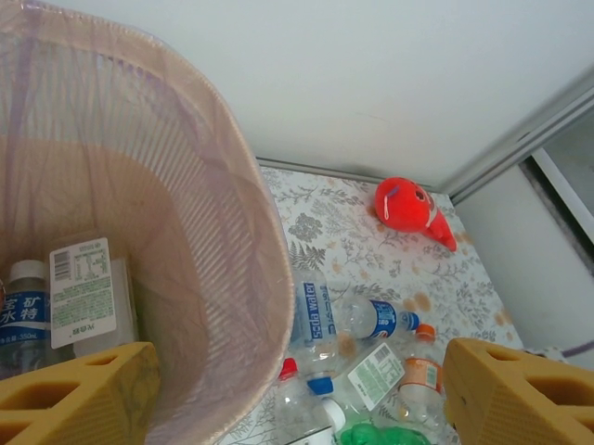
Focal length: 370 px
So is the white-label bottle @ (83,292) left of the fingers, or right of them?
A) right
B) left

B

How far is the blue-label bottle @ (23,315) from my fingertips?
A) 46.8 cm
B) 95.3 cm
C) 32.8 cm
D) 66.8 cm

C

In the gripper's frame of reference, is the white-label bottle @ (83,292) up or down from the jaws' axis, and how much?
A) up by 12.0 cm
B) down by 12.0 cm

B

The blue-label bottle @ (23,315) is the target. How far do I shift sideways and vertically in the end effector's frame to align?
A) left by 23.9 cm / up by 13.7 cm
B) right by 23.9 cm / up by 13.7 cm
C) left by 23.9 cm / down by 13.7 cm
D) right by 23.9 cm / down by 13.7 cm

C

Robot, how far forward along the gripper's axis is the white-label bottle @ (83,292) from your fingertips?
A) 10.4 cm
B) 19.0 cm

B

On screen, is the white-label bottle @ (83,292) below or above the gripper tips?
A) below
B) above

B

